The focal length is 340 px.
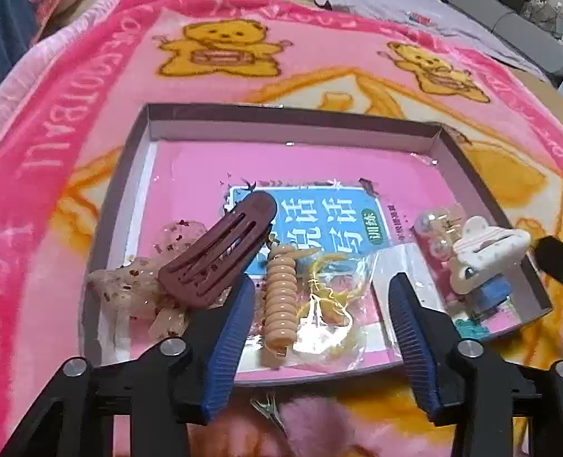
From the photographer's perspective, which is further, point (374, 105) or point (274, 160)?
point (374, 105)

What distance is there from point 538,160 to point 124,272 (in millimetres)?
529

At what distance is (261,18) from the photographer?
52.0 cm

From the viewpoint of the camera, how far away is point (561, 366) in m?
0.06

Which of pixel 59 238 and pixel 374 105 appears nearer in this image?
pixel 59 238

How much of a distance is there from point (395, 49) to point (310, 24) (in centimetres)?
16.7

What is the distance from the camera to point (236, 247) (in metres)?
0.20

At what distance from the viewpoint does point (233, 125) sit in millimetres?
296

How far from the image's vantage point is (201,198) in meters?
0.26

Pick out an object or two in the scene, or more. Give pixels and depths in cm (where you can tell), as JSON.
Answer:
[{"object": "pink pompom", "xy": [318, 430], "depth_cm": 14.5}, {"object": "sheer flower", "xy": [138, 291], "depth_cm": 16.3}, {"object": "blue printed card", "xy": [315, 225], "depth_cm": 25.3}, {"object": "maroon hair clip", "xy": [218, 258], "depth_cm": 19.5}, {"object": "shallow box", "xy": [287, 119], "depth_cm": 30.1}, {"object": "peach spiral hair tie", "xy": [279, 308]}]

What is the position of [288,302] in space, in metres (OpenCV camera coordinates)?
(0.003, 0.041, 0.184)

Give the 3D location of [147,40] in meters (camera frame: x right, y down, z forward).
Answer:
(-0.205, -0.267, 0.419)

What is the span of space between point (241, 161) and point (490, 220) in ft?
0.74

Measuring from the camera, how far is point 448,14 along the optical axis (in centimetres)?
91.9

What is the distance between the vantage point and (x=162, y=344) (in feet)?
0.27

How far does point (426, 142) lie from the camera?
0.33 m

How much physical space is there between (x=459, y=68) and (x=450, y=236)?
522 millimetres

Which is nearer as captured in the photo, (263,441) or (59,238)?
(263,441)
